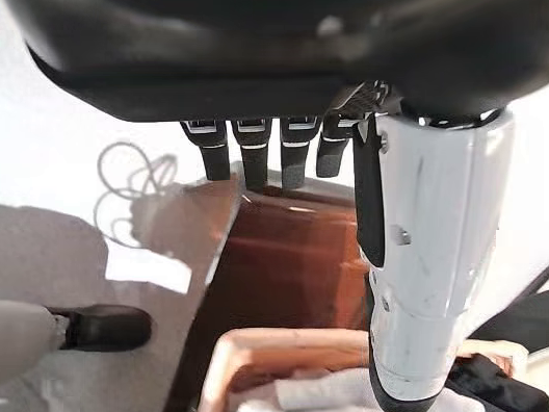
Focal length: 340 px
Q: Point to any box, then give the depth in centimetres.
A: (x=284, y=264), 59cm
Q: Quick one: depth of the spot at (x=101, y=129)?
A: 52cm.
